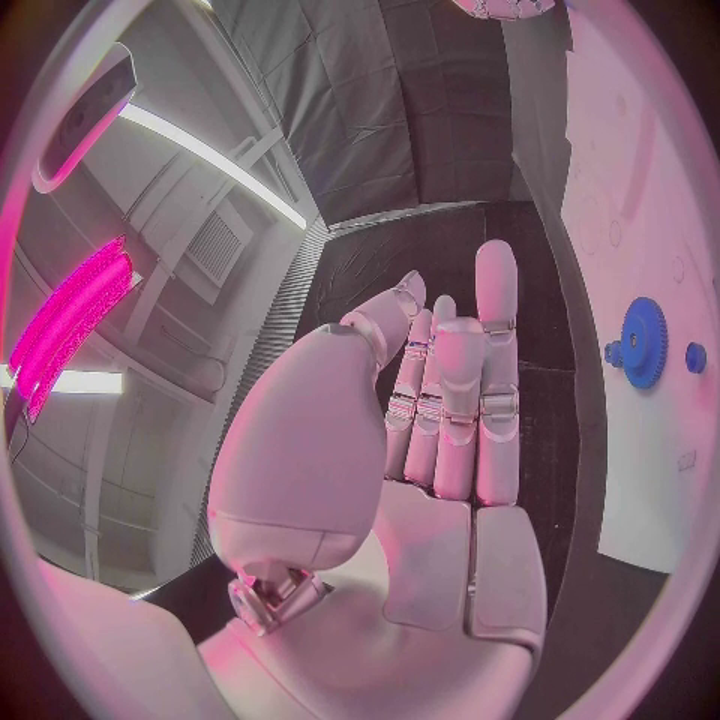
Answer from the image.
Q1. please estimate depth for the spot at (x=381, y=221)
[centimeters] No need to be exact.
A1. The depth is 116cm.

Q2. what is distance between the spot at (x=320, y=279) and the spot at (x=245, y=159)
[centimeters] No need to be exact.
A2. roughly 134cm

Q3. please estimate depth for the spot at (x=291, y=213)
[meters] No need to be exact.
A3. That's 1.52m.

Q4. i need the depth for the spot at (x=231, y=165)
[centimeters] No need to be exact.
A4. The spot at (x=231, y=165) sits about 95cm away.

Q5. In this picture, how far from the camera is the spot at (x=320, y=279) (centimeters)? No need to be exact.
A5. Its depth is about 119cm.

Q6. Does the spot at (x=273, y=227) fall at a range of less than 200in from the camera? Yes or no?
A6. yes

